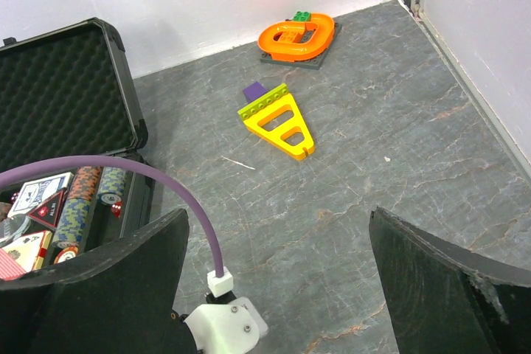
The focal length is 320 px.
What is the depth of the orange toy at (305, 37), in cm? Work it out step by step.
True span ≈ 14.1 cm
Edge pixels: (262, 49), (334, 30)
Apparent span = √((334 - 262)² + (49 - 30)²) = 74 px
Depth = focal length × true span / apparent span = 320 × 14.1 / 74 = 61.0 cm
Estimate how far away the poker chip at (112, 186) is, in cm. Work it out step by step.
True span ≈ 3.8 cm
Edge pixels: (99, 184), (124, 188)
Apparent span = √((124 - 99)² + (188 - 184)²) = 25 px
Depth = focal length × true span / apparent span = 320 × 3.8 / 25 = 48.6 cm
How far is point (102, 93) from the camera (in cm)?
51.9
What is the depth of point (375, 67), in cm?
56.1
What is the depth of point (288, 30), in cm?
63.4
